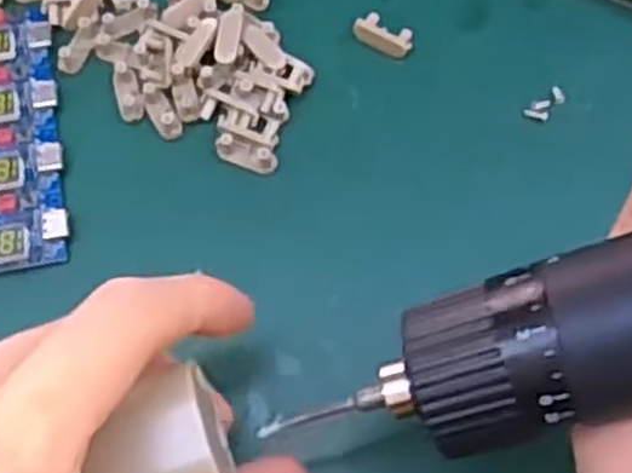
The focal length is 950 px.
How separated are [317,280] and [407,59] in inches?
3.04

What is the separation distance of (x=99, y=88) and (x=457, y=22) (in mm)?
117

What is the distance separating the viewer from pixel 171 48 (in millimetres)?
297

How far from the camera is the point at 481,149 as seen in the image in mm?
291

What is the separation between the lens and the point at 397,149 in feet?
0.956

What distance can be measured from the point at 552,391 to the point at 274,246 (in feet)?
0.397

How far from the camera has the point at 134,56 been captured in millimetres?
296

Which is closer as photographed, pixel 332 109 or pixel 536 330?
pixel 536 330

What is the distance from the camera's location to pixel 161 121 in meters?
0.291

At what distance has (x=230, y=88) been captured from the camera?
11.53 inches

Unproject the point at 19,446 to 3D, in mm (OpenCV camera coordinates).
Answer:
(-51, 36, 170)

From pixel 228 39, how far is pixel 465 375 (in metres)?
0.147

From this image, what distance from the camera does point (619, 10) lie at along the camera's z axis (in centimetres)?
30.3

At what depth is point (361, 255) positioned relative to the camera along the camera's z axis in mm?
286

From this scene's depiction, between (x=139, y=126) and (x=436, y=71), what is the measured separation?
9.5 cm

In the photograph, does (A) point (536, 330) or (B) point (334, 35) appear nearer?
(A) point (536, 330)

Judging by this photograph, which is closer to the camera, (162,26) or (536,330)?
(536,330)

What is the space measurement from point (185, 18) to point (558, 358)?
0.171 meters

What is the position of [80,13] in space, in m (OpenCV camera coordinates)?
(-0.075, -0.071, 0.298)

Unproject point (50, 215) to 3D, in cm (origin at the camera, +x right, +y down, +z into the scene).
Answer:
(-7.6, -0.6, 27.6)

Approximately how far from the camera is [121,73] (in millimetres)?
295
